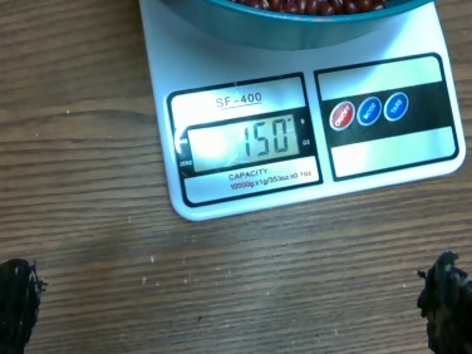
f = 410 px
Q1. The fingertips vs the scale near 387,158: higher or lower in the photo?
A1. The fingertips are lower in the photo.

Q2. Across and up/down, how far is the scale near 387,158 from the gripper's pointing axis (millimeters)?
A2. It's 75 millimeters to the right and 26 millimeters down.

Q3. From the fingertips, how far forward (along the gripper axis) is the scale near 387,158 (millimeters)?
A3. The scale near 387,158 is 109 millimeters ahead.

